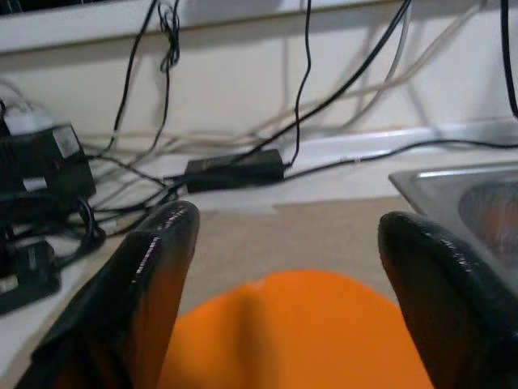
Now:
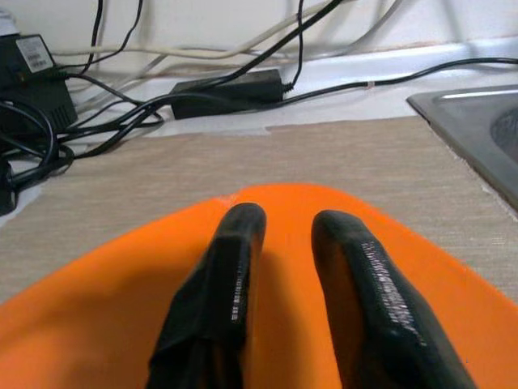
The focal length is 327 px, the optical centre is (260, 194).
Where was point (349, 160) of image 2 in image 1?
[347, 240]
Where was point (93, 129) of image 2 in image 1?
[122, 210]
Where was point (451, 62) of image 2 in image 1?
[421, 142]
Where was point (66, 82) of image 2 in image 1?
[90, 161]
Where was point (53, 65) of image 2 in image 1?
[79, 148]
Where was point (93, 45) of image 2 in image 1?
[115, 130]
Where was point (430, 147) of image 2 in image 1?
hidden
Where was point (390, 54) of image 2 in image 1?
[372, 135]
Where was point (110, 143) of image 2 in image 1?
[138, 222]
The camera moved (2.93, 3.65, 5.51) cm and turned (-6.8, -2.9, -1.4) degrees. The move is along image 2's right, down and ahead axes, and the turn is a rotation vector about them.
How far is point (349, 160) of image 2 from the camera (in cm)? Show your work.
Same point in image 1: (347, 240)
Lens distortion: small
Corrected for the turn = (347, 240) rotated by (6.8, 2.9, 1.4) degrees = (363, 204)
Parallax in y = 204 - 160 = 44 px
Pixels from centre = 204 - 194 = 10 px
Depth = (focal length * move down - pixels from centre * move ahead) / parallax = (327 * 3.65 - 10 * 5.51) / 44 = (1193.55 - 55.1) / 44 = 1138.45 / 44 = 25.9 cm
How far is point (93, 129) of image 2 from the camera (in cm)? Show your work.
Same point in image 1: (122, 210)
Lens distortion: small
Corrected for the turn = (122, 210) rotated by (6.8, 2.9, 1.4) degrees = (141, 168)
Parallax in x = 141 - 93 = 48 px
Pixels from centre = 141 - 260 = -119 px
Depth = (focal length * move right - pixels from centre * move ahead) / parallax = (327 * 2.93 - (-119) * 5.51) / 48 = (958.11 - (-655.69)) / 48 = 1613.8 / 48 = 33.6 cm
